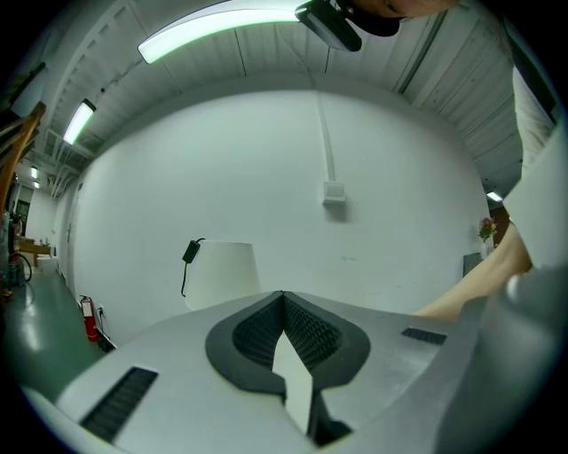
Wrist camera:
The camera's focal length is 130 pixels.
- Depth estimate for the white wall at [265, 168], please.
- Depth: 578 mm.
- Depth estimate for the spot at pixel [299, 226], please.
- Depth: 532 mm.
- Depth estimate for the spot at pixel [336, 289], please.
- Depth: 486 mm.
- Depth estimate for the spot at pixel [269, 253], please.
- Depth: 520 mm.
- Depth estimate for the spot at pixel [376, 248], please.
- Depth: 507 mm.
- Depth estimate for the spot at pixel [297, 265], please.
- Depth: 508 mm.
